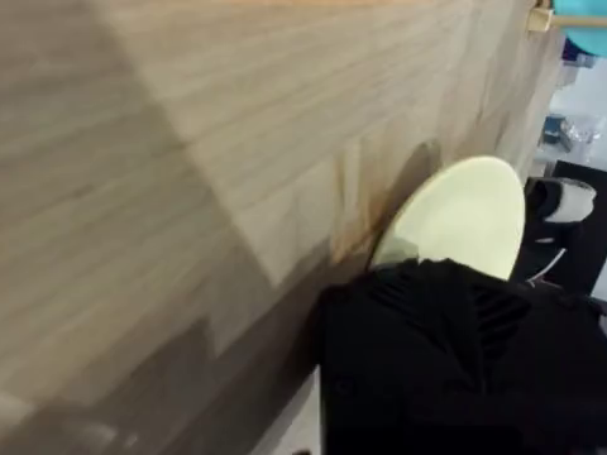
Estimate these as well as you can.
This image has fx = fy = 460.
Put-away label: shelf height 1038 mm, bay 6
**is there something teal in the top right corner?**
Yes, there is.

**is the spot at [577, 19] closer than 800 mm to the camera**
Yes

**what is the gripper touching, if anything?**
The black gripper appears to be touching a pale cream plate.

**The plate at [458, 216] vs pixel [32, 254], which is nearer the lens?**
pixel [32, 254]

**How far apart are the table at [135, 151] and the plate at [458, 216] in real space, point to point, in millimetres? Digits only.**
160

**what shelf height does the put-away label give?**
The label gives a shelf height of 1038 mm.

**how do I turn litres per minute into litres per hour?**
Multiply the litres per minute by 60.

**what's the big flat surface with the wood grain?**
It looks like a wooden tabletop.

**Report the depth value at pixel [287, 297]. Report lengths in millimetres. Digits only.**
132

